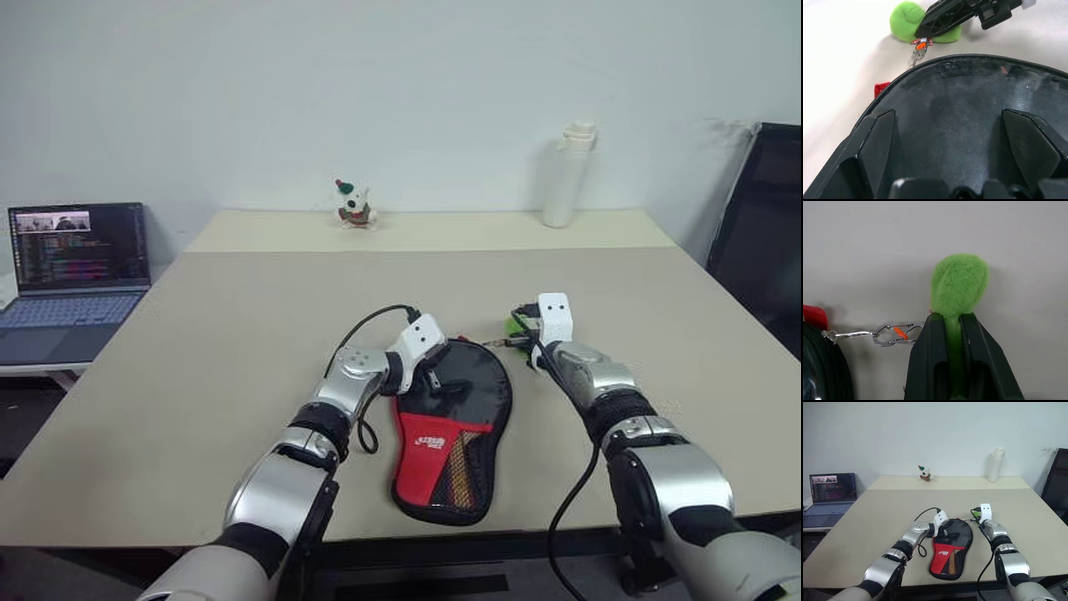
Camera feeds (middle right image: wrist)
closer: the green pom-pom at [959, 284] or point [854, 367]	The green pom-pom at [959, 284].
est. distance point [953, 319] to the green pom-pom at [959, 284]	1.7 centimeters.
depth at point [904, 335]	11.5 centimeters.
depth to point [896, 350]	11.8 centimeters.
